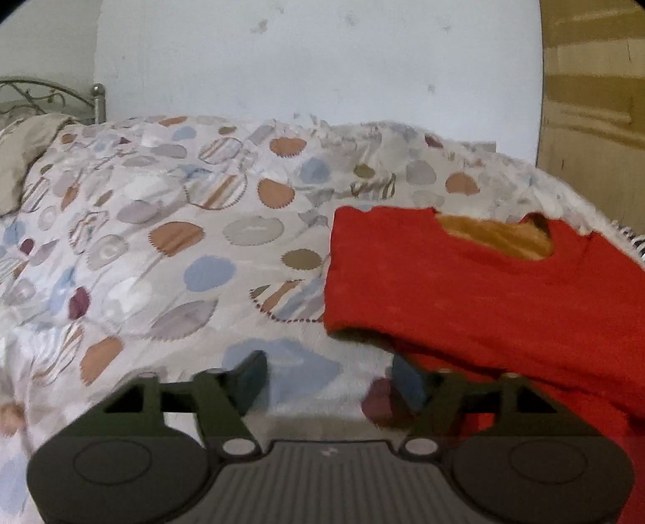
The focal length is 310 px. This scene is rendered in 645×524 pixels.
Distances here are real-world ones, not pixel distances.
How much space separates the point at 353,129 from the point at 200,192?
356mm

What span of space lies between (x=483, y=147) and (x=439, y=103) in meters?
0.32

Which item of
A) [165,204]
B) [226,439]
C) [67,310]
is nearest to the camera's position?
[226,439]

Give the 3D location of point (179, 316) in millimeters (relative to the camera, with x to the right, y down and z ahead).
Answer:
(-108, 39, 214)

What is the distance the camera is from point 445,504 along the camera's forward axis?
38 mm

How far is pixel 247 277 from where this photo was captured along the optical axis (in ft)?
0.85

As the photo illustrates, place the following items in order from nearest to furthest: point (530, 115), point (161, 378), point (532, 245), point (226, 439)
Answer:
1. point (226, 439)
2. point (161, 378)
3. point (532, 245)
4. point (530, 115)

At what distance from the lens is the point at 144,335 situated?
19.7cm

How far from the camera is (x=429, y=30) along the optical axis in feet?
3.44

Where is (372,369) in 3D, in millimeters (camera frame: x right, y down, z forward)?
(29, 62, 169)

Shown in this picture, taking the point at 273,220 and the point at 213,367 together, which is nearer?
the point at 213,367

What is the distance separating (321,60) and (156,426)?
4.685ft

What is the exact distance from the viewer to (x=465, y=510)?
0.116 ft

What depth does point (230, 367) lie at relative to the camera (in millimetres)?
168

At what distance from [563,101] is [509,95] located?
27.8 centimetres

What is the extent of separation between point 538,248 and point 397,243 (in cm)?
18.7

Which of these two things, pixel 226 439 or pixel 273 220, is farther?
pixel 273 220

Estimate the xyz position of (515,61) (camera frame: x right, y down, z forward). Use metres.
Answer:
(0.908, -0.987, 1.047)

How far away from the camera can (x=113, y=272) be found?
0.852 feet

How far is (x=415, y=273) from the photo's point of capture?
229 mm

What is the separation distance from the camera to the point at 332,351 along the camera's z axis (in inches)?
7.19

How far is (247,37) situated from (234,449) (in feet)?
4.99

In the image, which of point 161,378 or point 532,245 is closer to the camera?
point 161,378
